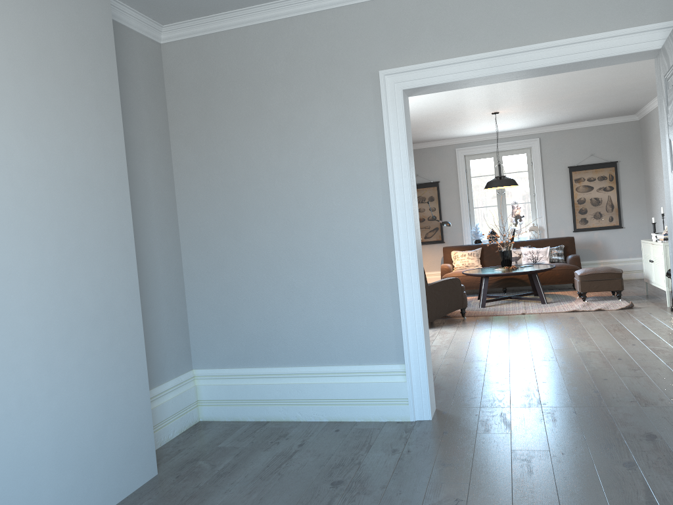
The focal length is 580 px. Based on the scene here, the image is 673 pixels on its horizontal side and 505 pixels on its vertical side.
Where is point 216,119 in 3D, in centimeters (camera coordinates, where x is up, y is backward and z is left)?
(88, -399, 82)

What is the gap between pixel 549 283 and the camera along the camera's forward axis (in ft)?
29.5

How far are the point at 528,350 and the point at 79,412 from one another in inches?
155

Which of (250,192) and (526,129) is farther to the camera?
(526,129)

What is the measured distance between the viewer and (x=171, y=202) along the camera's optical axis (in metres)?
4.04

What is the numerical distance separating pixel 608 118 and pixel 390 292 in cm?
782

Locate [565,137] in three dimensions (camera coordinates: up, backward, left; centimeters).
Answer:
(192, -1007, -396)

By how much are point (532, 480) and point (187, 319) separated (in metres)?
2.49

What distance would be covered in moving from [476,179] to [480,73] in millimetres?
7294

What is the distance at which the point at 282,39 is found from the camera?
12.5ft

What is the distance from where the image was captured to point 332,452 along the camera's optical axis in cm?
327

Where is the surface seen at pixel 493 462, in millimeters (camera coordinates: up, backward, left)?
(-1075, -2932, -789)

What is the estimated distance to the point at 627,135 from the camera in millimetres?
9794

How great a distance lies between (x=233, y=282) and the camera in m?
4.01

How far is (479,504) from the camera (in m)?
2.52

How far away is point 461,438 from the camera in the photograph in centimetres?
329

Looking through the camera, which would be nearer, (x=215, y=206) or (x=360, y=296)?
(x=360, y=296)

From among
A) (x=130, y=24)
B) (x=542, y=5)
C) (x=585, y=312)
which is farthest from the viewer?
(x=585, y=312)

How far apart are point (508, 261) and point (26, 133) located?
7019mm

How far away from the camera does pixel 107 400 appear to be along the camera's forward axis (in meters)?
2.84

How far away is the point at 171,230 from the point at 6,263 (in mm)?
1691

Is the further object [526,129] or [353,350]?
[526,129]

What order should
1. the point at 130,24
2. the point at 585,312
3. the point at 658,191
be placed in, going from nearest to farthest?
the point at 130,24
the point at 585,312
the point at 658,191
